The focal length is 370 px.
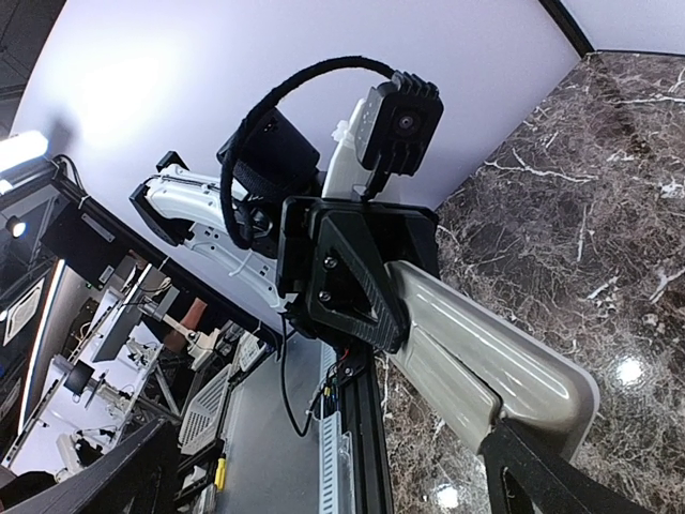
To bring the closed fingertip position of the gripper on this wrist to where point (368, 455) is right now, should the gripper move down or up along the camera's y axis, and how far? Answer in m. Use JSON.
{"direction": "down", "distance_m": 0.206}

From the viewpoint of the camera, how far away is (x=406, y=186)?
2.412 ft

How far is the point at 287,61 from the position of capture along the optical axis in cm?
62.2

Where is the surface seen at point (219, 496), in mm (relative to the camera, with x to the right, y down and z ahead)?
(-243, 514, 654)

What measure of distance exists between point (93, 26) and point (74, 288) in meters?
5.48

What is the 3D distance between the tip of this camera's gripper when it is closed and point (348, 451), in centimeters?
43.0

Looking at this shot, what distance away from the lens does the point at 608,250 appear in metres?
0.32

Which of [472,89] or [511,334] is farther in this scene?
[472,89]

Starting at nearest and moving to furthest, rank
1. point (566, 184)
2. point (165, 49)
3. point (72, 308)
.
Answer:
1. point (566, 184)
2. point (165, 49)
3. point (72, 308)

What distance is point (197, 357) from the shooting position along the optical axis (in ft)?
4.57

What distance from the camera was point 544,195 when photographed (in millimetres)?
464

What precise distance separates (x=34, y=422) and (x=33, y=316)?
2.14m

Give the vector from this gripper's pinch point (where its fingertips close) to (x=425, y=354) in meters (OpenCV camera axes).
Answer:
(0.035, -0.015, 0.042)

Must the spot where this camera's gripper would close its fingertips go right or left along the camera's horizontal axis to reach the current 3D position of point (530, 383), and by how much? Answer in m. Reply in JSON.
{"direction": "right", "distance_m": 0.055}

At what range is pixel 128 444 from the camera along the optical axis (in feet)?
0.24

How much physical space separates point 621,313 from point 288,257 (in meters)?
0.31

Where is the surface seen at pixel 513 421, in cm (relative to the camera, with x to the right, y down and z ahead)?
(5.1, 4.6, 8.8)

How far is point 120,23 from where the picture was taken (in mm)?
559

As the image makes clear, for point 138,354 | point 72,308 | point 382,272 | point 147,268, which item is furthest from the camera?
point 72,308

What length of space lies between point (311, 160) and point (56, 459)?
3.52 m

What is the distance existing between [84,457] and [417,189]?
107.6cm

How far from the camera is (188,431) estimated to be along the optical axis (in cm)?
111.9

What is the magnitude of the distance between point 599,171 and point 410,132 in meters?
0.38

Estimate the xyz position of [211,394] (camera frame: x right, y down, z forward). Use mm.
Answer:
(-412, 465, 1148)

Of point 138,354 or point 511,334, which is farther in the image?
point 138,354

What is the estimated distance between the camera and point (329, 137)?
69.0 cm

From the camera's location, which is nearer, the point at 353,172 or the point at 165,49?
the point at 353,172
